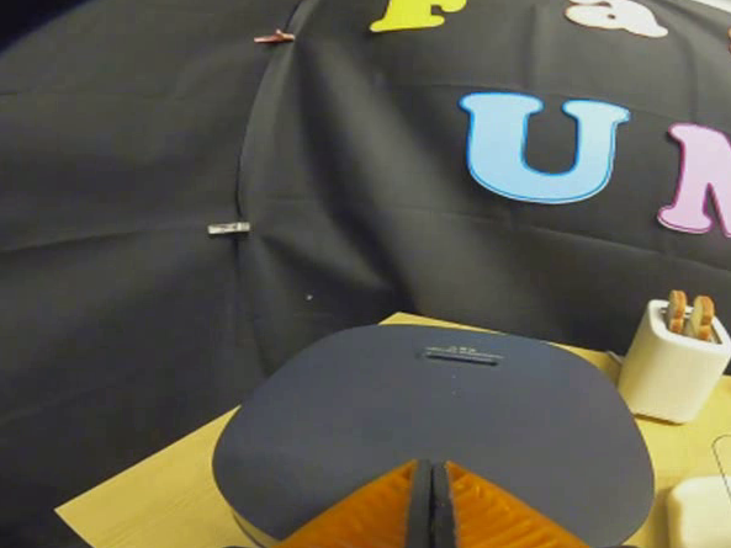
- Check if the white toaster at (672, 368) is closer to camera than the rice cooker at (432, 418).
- Nope
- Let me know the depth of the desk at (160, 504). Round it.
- Approx. 12 inches
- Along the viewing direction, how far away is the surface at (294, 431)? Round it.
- Approx. 6 inches
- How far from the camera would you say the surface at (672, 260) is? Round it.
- Approx. 23 inches
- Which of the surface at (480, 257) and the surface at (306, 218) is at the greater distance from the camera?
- The surface at (306, 218)
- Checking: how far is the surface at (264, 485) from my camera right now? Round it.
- Approx. 5 inches
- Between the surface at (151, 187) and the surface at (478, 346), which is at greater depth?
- The surface at (151, 187)
